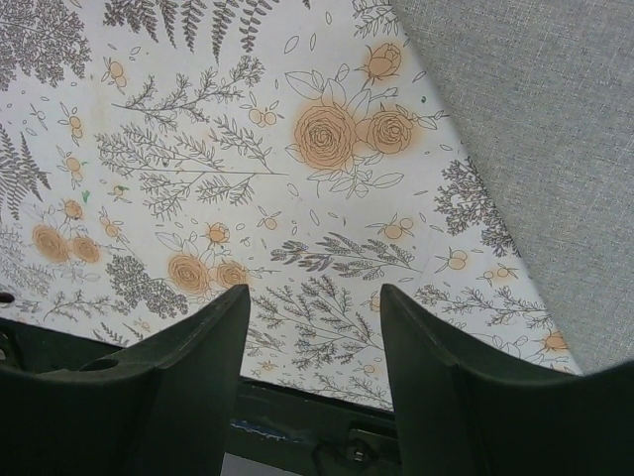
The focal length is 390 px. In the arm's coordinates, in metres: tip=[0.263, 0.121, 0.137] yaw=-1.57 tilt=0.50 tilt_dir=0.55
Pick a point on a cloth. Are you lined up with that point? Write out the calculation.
Cloth: at (533, 74)
Going straight down, the gripper lands at: (368, 191)
Gap right in the image ≈ 0.084 m
Gap up in the image ≈ 0.073 m
Image right, in the arm's axes = (cos(yaw), sin(yaw)) = (cos(-1.57), sin(-1.57)) = (0.001, -1.000)
Image up, in the arm's axes = (-sin(yaw), cos(yaw)) = (1.000, 0.001)
Move = gap right × image right + gap up × image up = 0.084 × (0.001, -1.000) + 0.073 × (1.000, 0.001) = (0.073, -0.084) m
Target = tip + move = (0.263, 0.121) + (0.073, -0.084) = (0.336, 0.037) m
Length of the move = √(0.073² + (-0.084)²) = 0.111 m
Lined up (within 0.02 m)? 0.111 ≥ 0.02, so no
